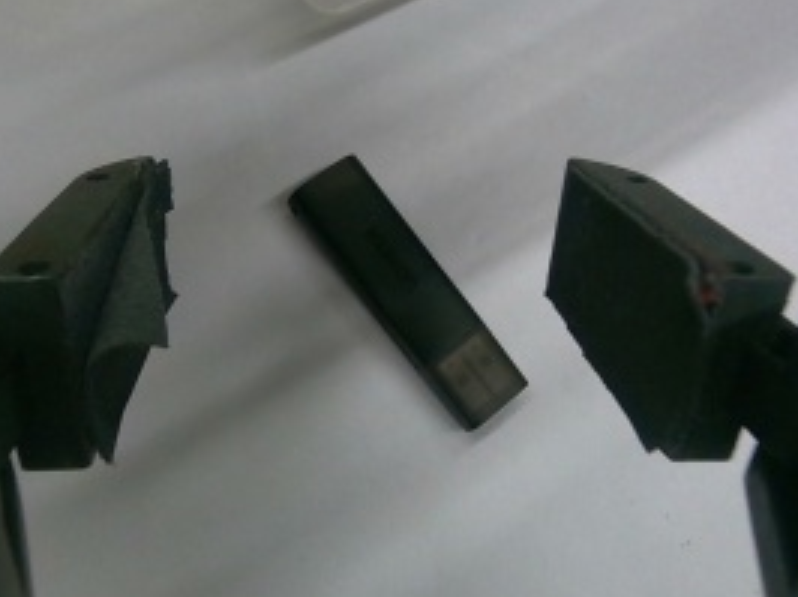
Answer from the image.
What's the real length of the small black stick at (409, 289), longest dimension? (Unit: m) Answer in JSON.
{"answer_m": 0.060}

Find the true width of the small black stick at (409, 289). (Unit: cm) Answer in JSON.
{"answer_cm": 1.7}

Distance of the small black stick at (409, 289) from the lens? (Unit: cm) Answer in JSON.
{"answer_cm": 13.3}

